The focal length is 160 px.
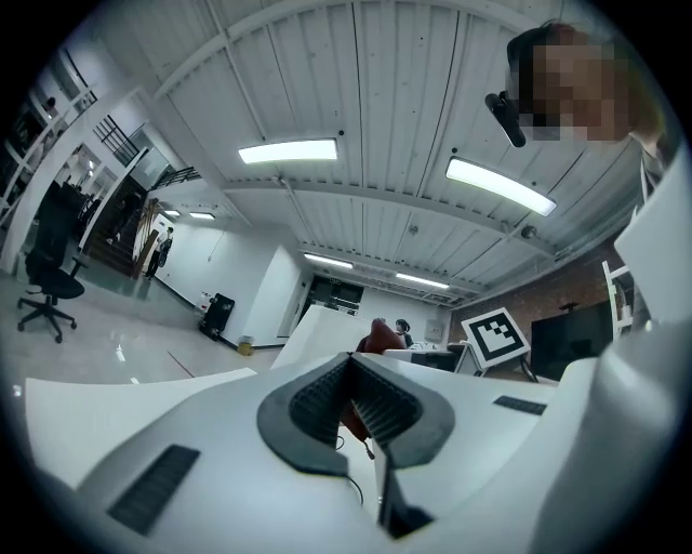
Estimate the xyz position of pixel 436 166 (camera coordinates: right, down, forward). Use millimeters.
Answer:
(979, -1188, 1455)

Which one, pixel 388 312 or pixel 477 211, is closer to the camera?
pixel 477 211

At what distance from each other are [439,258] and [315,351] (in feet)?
11.19

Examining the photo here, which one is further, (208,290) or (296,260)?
(296,260)

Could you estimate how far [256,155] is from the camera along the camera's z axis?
141.9 centimetres

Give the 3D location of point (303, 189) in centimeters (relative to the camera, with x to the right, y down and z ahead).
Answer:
(-62.2, -121.6, 214.3)

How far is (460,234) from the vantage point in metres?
2.24

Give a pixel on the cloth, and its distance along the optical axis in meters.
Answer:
[377,338], 0.241 meters

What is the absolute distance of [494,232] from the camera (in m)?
1.67

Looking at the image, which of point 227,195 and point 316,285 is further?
point 316,285

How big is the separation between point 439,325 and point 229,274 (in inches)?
226.00

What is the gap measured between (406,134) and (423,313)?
14.660 ft

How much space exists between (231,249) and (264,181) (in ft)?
6.51

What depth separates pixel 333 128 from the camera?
1385mm

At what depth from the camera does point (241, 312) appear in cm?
289.4

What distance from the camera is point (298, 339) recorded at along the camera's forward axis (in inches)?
10.23

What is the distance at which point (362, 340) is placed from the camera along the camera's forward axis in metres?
0.25

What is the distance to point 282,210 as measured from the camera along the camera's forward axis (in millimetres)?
3043
